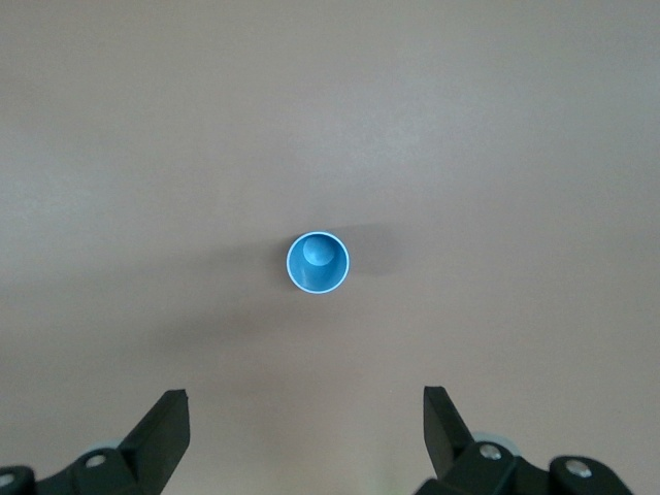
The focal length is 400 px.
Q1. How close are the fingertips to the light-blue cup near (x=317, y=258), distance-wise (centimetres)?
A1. 43.8 centimetres

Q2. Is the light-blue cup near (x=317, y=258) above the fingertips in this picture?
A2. yes

